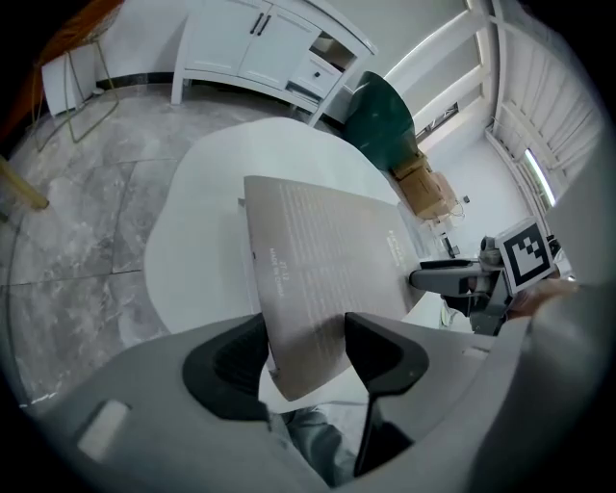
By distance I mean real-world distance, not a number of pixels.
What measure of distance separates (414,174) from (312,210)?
2.217 m

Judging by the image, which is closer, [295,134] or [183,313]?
[183,313]

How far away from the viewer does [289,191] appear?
11.4 cm

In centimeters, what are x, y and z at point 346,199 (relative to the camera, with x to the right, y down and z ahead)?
(3.7, -4.5, 13.4)

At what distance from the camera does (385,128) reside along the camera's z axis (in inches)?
35.79

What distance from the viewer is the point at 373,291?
11.8cm

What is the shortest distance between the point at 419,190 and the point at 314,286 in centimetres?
217.2

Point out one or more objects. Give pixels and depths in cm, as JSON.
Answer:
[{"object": "book", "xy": [327, 259], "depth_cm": 10.9}, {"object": "seat", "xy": [192, 251], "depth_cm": 14.8}]

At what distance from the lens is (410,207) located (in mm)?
1642

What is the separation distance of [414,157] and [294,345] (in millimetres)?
2215

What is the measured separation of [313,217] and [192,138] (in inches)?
27.40

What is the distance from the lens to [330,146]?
0.438 metres

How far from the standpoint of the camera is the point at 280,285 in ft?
0.302

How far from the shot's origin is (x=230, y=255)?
7.01 inches

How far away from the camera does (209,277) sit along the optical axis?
0.154 meters

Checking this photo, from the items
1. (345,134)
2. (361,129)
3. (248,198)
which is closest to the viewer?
(248,198)

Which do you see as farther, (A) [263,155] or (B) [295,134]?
(B) [295,134]

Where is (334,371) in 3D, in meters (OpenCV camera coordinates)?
(0.020, 0.092, 0.087)
